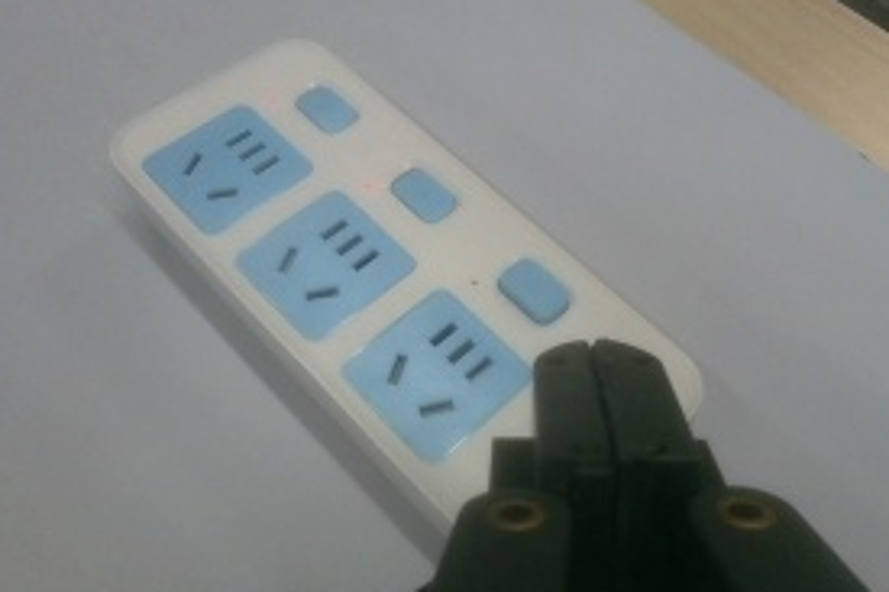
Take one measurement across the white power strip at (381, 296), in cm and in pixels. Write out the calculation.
Physical size ≈ 7.2 cm
Edge pixels: (298, 375), (493, 190)
Apparent size = √((493 − 298)² + (375 − 190)²) = 269 px
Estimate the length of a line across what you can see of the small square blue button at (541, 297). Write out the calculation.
Physical size ≈ 1.8 cm
Edge pixels: (512, 268), (560, 316)
Apparent size = √((560 − 512)² + (316 − 268)²) = 68 px
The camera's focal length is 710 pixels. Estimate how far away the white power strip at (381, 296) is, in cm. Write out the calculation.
Distance from the camera = focal length × physical size / apparent size = 710 × 7.2 / 269 = 19.0 cm
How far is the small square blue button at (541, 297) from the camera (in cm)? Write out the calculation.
Distance from the camera = focal length × physical size / apparent size = 710 × 1.8 / 68 = 18.8 cm
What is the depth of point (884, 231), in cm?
23.6
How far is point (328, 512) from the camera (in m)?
0.181
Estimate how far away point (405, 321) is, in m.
0.173
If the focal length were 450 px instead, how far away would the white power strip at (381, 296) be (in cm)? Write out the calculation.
Distance from the camera = focal length × physical size / apparent size = 450 × 7.2 / 269 = 12.0 cm
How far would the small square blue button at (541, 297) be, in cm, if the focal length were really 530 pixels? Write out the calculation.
Distance from the camera = focal length × physical size / apparent size = 530 × 1.8 / 68 = 14.0 cm
